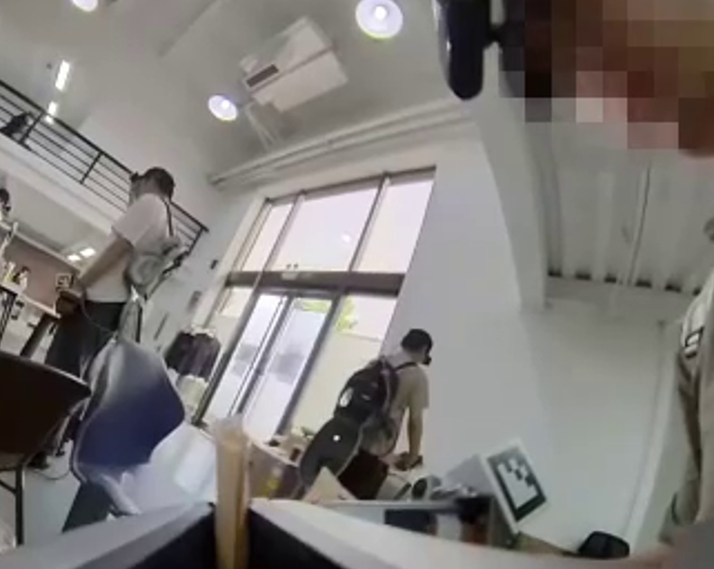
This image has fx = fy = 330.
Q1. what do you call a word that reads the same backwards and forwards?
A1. a palindrome

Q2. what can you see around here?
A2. there are a few people, a backpack, chairs, tall windows, ceiling lights, a railing and a black and white marker board.

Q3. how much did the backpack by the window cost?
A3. can't tell from a photo

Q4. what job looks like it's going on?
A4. it's not clear, but people seem to be working at tables in a bright workspace, and no particular gripper task is plain to see.

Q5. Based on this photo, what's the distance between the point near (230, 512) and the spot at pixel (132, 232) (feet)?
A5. 5.4 feet.

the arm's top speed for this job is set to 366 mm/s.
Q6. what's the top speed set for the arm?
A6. it's set to 366 mm/s.

